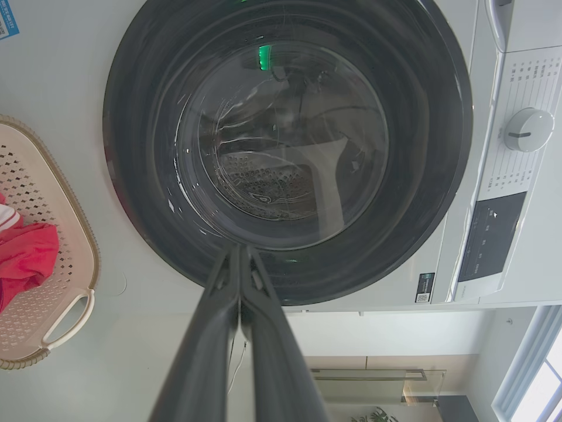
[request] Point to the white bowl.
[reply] I don't see the white bowl anywhere in the frame.
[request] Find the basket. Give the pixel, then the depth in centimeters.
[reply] (61, 194), 37.3 cm
